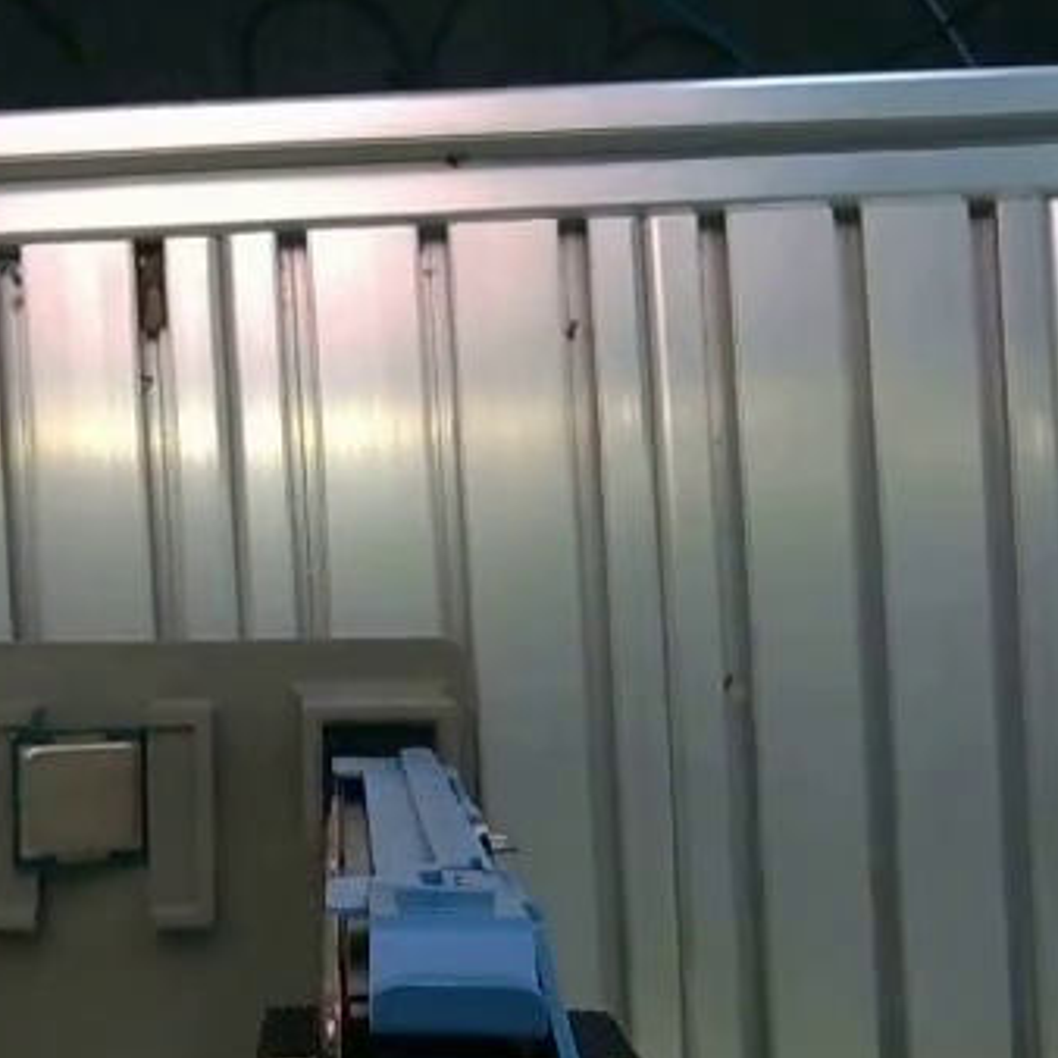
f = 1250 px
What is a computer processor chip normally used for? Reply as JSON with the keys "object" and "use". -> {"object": "computer processor chip", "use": "carrying out a computer's instructions and calculations"}
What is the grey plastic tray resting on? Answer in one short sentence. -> The grey tray is resting on a grooved, silver metal surface.
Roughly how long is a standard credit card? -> About 8.6 centimetres
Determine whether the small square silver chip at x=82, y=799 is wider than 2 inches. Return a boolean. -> False
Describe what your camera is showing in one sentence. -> A grey plastic tray holding a square silver chip and a blue and grey plastic part sits on a grooved metal surface, with a dark area containing cables beyond its edge.
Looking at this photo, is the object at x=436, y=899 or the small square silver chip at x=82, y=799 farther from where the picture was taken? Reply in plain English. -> The small square silver chip.
